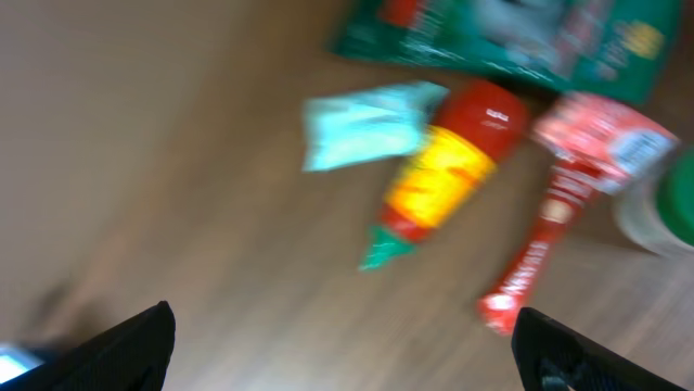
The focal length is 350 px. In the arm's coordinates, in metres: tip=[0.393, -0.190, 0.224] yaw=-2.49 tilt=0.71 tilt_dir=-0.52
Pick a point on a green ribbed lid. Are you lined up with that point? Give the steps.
Green ribbed lid: pixel (676, 189)
Spot straight below the gripper: (428, 288)
Error right in the image ~ 0.147 m
Error up in the image ~ 0.061 m
Image right, in the arm's axes = (cos(yaw), sin(yaw)) = (cos(-2.49), sin(-2.49)) = (-0.795, -0.606)
Image up, in the arm's axes = (-sin(yaw), cos(yaw)) = (0.606, -0.795)
Move = error right * image right + error up * image up = 0.147 * (-0.795, -0.606) + 0.061 * (0.606, -0.795) = (-0.080, -0.138) m
Target = tip + move = (0.393, -0.190) + (-0.080, -0.138) = (0.313, -0.328) m
Distance to move = sqrt((-0.080)**2 + (-0.138)**2) = 0.160 m
Lined up (within 0.02 m)? 0.160 >= 0.02, so no
